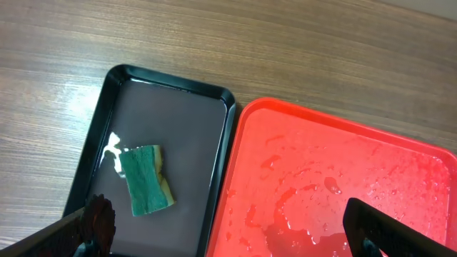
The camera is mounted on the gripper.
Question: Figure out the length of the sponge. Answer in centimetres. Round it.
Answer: 9

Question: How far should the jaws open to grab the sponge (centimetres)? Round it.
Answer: 5

